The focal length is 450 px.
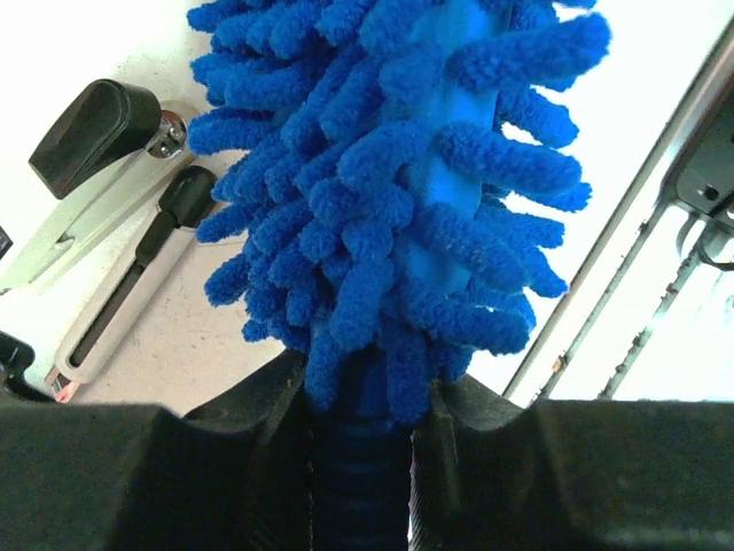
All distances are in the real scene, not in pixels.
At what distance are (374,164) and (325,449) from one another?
0.204 feet

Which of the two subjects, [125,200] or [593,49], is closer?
[593,49]

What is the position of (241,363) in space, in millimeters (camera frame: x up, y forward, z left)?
(-53, 268, 75)

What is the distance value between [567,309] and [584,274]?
2.1cm

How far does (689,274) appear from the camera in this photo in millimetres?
243

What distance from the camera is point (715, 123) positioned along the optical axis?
0.760 ft

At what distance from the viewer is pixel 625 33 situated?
238 millimetres

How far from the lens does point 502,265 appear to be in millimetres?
84

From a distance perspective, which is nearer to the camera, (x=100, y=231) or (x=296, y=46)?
(x=296, y=46)

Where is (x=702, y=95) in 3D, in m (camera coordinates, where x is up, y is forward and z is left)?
(0.095, 0.237, -0.178)

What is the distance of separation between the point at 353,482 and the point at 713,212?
0.793 feet

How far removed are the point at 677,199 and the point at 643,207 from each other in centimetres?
1.6

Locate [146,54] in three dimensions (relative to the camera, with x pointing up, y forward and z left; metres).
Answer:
(0.129, 0.262, 0.130)

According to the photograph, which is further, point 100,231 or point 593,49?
point 100,231

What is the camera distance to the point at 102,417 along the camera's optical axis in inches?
1.38

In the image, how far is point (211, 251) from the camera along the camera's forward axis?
0.872 ft

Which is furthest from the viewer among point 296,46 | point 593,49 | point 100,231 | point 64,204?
point 100,231

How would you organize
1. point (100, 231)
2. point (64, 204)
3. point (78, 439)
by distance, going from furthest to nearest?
1. point (100, 231)
2. point (64, 204)
3. point (78, 439)

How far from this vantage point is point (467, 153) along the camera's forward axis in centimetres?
8.5

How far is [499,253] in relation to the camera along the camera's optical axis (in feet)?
0.28

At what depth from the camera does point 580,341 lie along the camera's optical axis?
250mm

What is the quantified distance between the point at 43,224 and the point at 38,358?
0.10 meters
